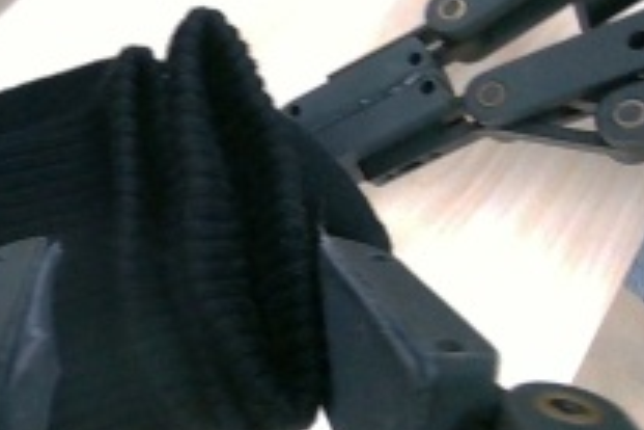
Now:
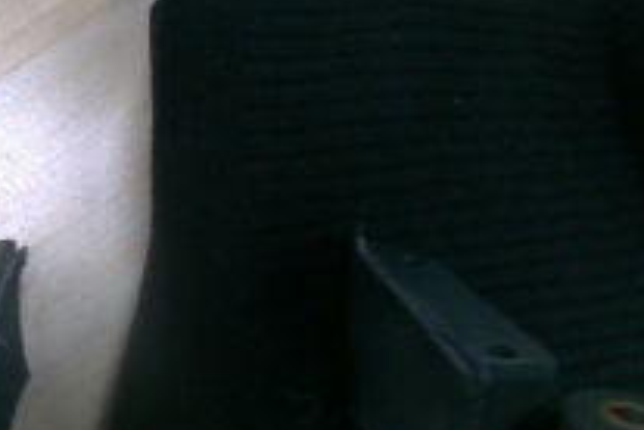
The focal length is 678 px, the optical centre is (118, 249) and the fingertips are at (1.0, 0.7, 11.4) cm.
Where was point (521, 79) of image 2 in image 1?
[38, 211]
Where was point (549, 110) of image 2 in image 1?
[70, 231]
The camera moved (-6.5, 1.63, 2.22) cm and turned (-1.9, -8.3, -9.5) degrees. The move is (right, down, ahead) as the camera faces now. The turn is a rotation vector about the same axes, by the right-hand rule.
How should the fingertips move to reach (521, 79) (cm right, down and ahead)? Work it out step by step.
In image 1: (38, 211)
Lens distortion: small
Corrected for the turn = (38, 211) rotated by (1.9, 8.3, 9.5) degrees = (145, 184)
Disparity in x = 145 - 521 = -376 px
Pixels from centre = 145 - 118 = 27 px
Depth = (focal length * move right - pixels from centre * move ahead) / disparity = (678 * (-6.5) - 27 * 2.22) / (-376) = (-4407 - 59.94) / (-376) = -4466.94 / (-376) = 11.9 cm
Right of the camera = (x - centre x) * depth / focal length = (521 - 118) * 11.9 / 678 = 7.1 cm
Down from the camera = (y - centre y) * depth / focal length = (79 - 249) * 11.9 / 678 = -3.0 cm
From the fingertips = (right, down, depth) - fingertips = (7.1, -3.0, 11.9) - (1.0, 0.7, 11.4) = (6.1, -3.7, 0.5) cm
Would closing now pinch that exact spot? no
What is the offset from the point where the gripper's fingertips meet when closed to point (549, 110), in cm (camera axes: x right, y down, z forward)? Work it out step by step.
In image 1: (70, 231)
Lens distortion: small
Corrected for the turn = (70, 231) rotated by (1.9, 8.3, 9.5) degrees = (173, 209)
Disparity in x = 173 - 549 = -376 px
Pixels from centre = 173 - 118 = 55 px
Depth = (focal length * move right - pixels from centre * move ahead) / disparity = (678 * (-6.5) - 55 * 2.22) / (-376) = (-4407 - 122.1) / (-376) = -4529.1 / (-376) = 12.0 cm
Right of the camera = (x - centre x) * depth / focal length = (549 - 118) * 12.0 / 678 = 7.6 cm
Down from the camera = (y - centre y) * depth / focal length = (110 - 249) * 12.0 / 678 = -2.5 cm
From the fingertips = (right, down, depth) - fingertips = (7.6, -2.5, 12.0) - (1.0, 0.7, 11.4) = (6.6, -3.2, 0.6) cm
Would closing now pinch that exact spot? no
